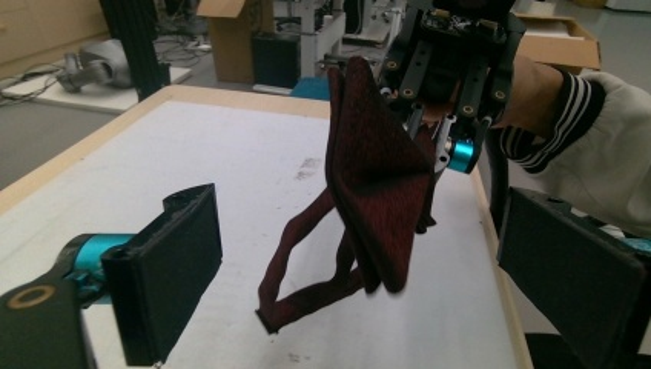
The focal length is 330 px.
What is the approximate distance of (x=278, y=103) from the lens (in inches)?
24.55

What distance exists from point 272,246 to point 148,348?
10.62 inches

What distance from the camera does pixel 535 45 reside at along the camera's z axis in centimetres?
129.2

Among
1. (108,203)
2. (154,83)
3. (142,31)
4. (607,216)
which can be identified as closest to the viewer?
(607,216)

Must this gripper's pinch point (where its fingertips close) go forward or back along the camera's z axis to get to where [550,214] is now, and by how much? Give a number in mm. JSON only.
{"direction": "back", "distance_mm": 34}

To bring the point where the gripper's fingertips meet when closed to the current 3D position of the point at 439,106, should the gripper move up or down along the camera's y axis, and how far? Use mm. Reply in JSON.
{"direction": "up", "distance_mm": 60}

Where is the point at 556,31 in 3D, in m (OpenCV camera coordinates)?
(1.016, -0.674, 1.455)

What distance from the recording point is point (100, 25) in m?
2.78

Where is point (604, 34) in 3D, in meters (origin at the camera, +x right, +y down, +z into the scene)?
(2.495, -1.344, 2.967)

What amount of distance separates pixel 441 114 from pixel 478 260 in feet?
0.57

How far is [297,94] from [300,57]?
0.46 metres

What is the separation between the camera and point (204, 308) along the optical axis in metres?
0.28

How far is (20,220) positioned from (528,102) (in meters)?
0.50

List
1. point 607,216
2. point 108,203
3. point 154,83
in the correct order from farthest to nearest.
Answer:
point 154,83, point 108,203, point 607,216

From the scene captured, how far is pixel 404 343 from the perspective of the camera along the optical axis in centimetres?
25.8

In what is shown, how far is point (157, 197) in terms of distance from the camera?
0.38 metres

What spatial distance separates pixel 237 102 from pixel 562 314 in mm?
618

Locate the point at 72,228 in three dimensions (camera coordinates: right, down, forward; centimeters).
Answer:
(-26.0, 4.5, 34.0)

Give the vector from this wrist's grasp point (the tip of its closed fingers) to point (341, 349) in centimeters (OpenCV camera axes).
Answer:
(0.2, 11.8, 13.9)

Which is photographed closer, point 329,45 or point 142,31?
point 142,31

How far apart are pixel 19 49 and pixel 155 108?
2.59 meters

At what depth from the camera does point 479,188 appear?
1.377 feet

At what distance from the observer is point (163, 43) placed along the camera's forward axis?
9.579 feet

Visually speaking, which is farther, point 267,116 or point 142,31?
point 142,31

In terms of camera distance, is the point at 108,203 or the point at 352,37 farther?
the point at 352,37

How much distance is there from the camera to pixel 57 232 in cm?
33.4

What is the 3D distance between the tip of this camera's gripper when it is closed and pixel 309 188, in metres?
0.29
